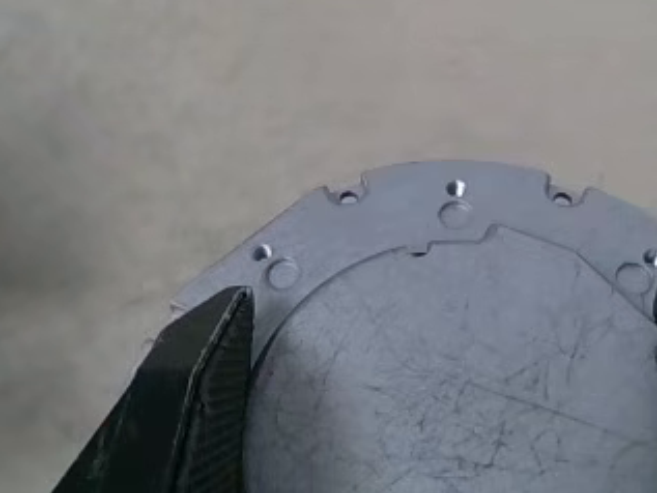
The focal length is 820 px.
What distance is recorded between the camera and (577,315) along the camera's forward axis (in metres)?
0.099

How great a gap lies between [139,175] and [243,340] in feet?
0.337

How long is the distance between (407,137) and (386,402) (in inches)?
3.60

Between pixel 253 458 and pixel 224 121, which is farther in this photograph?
pixel 224 121

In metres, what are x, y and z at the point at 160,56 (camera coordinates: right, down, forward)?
(-0.045, -0.052, 0.221)

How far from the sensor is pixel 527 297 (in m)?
0.101

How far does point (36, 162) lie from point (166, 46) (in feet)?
0.155

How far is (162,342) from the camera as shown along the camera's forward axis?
0.303 ft

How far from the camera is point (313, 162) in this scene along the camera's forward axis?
180mm

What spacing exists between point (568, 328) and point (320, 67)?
0.119 m

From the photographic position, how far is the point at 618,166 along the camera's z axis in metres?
0.156

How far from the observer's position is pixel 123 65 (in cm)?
22.3

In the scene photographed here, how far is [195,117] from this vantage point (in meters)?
0.201

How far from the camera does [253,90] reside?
201 millimetres

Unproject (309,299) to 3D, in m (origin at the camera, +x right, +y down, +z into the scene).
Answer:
(-0.002, 0.007, 0.108)

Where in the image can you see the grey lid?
(456, 402)

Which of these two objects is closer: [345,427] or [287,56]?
[345,427]
